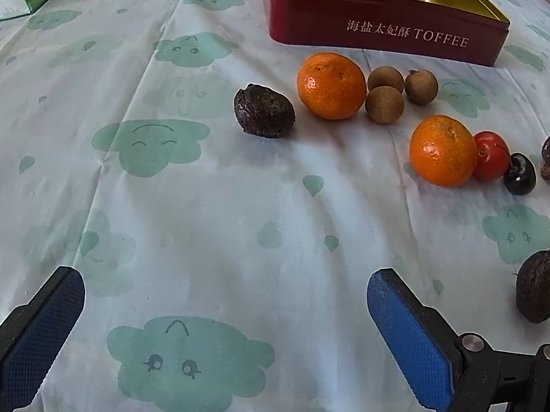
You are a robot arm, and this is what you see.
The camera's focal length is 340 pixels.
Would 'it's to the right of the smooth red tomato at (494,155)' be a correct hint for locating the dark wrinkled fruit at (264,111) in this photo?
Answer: no
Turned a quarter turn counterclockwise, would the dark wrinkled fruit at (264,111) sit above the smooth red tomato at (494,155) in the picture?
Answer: no
